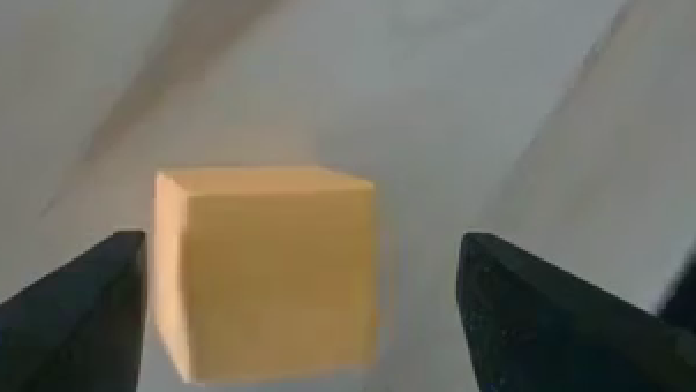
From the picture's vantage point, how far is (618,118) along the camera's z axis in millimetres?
167

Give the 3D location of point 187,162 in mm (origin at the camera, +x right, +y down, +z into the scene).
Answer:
(-29, -6, 132)

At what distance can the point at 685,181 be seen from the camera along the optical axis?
6.95 inches

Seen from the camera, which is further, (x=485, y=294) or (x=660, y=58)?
(x=660, y=58)

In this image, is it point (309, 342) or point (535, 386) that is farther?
point (309, 342)

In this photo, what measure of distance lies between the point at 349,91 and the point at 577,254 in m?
0.063

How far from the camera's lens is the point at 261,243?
10.8 centimetres

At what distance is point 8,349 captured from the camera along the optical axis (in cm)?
6.7

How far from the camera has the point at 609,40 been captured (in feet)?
0.536

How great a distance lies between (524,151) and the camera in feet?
0.523

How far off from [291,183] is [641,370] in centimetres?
6.1

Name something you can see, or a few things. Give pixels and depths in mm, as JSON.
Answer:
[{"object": "orange-yellow cube", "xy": [266, 273], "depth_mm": 109}]

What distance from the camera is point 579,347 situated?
0.265 feet

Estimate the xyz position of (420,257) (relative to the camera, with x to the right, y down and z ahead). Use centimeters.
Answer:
(1.4, 1.2, 15.4)

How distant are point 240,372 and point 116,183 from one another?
4.2 centimetres

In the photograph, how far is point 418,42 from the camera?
5.76 inches

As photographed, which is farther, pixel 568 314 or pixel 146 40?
pixel 146 40
